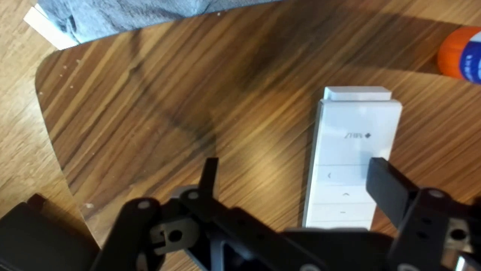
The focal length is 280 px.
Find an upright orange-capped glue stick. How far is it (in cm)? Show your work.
Location: (456, 53)
Endpoints: (458, 28), (458, 78)
Span in pixels = 78 − 28 = 50 px
Physical span ≈ 2.7 cm
Depth = focal length × physical span ÷ span in pixels = 280 × 2.7 ÷ 50 = 15.1 cm
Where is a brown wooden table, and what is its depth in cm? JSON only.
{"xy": [255, 124], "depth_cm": 16.9}
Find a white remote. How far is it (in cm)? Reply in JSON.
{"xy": [349, 150], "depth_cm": 15.8}
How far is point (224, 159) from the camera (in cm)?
17.8
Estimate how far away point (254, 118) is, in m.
0.168
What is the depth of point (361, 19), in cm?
14.7
